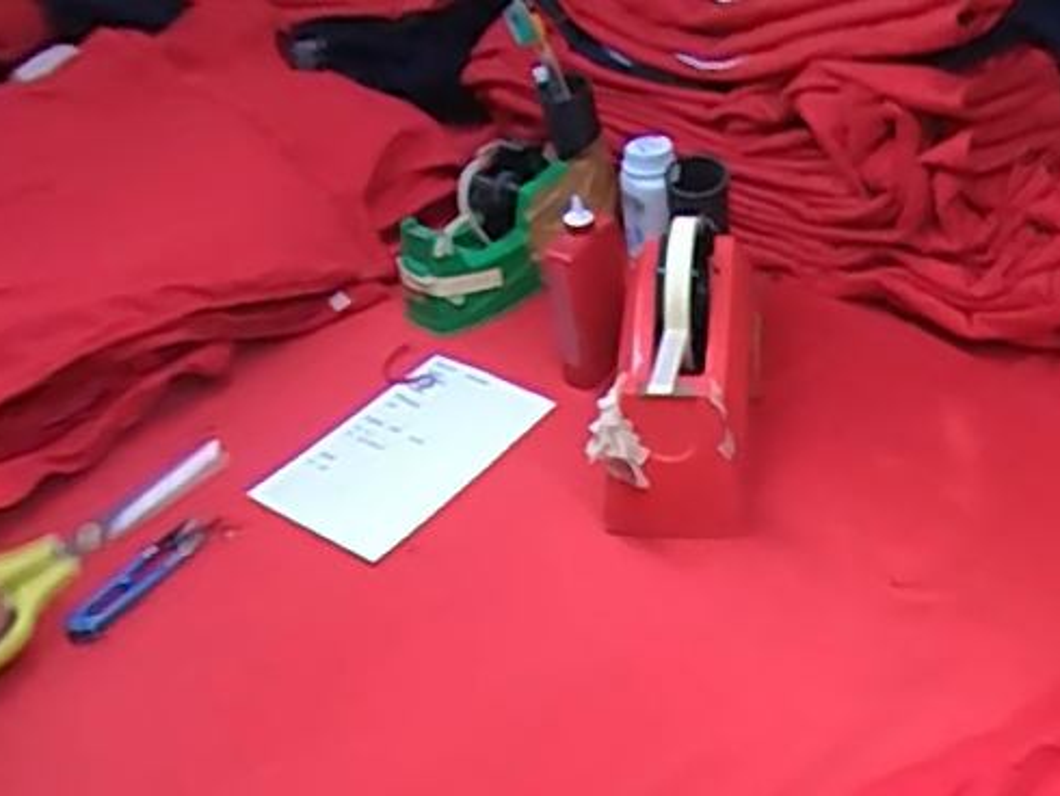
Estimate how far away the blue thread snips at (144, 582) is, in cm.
67.0
